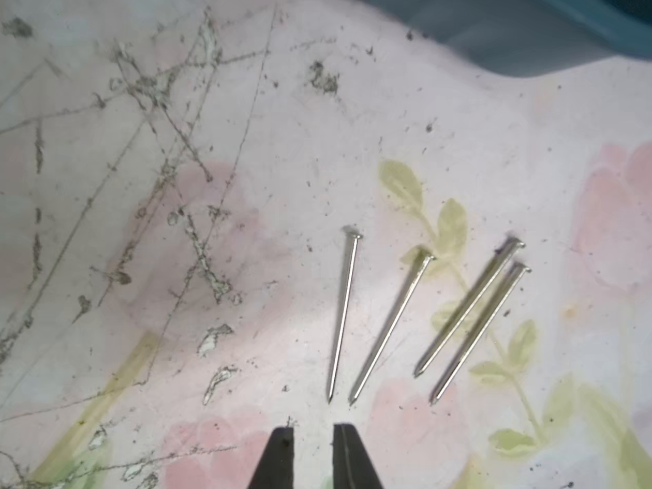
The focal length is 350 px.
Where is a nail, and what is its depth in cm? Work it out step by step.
Position in the image: (512, 245)
Endpoints: (417, 366), (518, 239)
Apparent size = √((518 - 417)² + (366 - 239)²) = 162 px
True size ≈ 7.1 cm
Depth = focal length · true size / apparent size = 350 · 7.1 / 162 = 15.3 cm
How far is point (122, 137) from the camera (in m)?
0.13
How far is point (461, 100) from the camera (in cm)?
14.6
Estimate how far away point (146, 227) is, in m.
0.14
